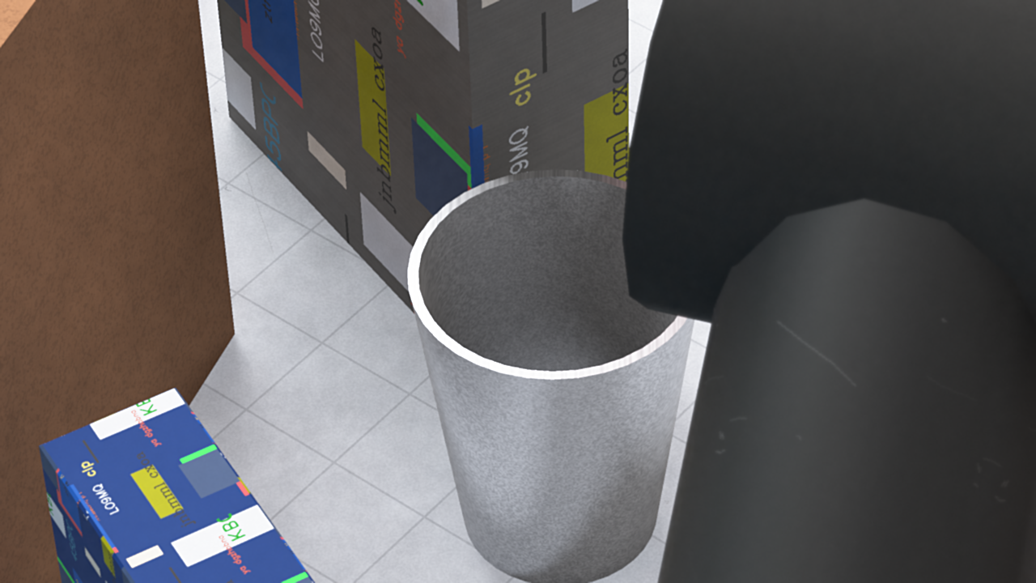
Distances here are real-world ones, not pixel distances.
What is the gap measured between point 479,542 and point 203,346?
0.395ft

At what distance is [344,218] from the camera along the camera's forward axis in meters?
1.292

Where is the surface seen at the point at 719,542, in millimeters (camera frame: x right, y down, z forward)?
(32, 40, 606)

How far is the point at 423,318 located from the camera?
1124 millimetres

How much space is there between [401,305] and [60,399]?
167 mm

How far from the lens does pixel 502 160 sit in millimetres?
1186

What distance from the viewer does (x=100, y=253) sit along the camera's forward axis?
1.147m

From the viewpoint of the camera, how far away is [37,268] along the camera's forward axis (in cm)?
110.7

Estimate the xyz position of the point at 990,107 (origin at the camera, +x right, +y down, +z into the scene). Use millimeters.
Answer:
(75, -29, 612)

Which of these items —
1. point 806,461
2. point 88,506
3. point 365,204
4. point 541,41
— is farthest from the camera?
point 365,204

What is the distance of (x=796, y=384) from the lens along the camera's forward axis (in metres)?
0.610

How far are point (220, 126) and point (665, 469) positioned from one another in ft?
0.799

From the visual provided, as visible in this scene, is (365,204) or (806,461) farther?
(365,204)

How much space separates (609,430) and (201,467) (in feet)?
0.545

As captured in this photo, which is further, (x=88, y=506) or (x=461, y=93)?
(x=461, y=93)

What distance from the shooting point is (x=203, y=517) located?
3.267ft

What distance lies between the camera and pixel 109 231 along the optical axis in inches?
45.25
